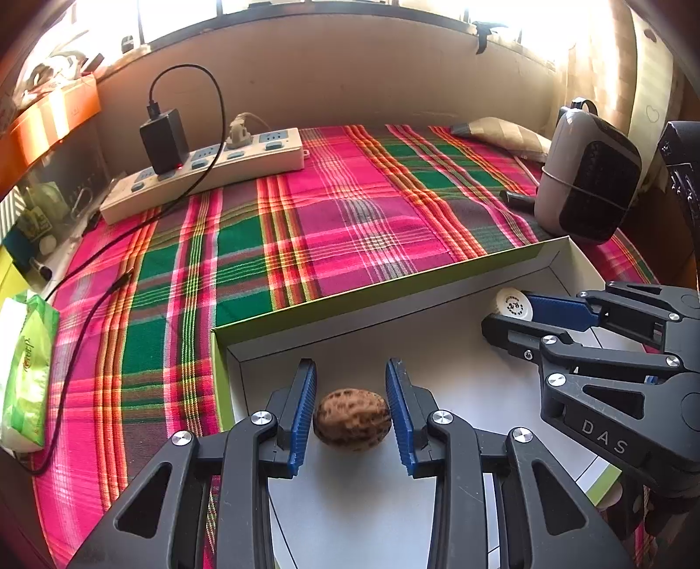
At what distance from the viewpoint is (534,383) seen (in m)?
0.13

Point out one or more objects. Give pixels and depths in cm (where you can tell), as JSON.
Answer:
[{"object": "power strip", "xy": [249, 165], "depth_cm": 23.3}, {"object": "walnut", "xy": [351, 418], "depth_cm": 9.3}, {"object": "shallow white box", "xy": [438, 302], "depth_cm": 15.1}, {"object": "tissue pack", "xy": [26, 372]}]

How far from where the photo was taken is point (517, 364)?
0.13 metres

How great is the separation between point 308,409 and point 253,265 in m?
0.11

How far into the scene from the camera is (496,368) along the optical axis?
13.3cm

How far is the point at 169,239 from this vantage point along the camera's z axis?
193 millimetres

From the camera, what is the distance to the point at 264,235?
0.19 meters

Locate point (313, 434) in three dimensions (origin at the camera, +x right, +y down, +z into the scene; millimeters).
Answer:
(-18, 62, 113)

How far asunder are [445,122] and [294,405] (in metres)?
0.53

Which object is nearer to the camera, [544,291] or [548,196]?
[544,291]

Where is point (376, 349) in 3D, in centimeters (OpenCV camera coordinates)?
(1.2, 2.6, 13.9)

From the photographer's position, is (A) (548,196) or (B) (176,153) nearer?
(A) (548,196)

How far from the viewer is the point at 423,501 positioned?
0.10m

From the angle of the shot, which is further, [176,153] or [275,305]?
[176,153]

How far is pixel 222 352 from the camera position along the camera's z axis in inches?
4.27

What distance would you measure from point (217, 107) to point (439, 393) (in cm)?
47.2

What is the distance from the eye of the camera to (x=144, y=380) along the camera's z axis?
0.12 metres

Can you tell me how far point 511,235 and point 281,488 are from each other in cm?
25.0
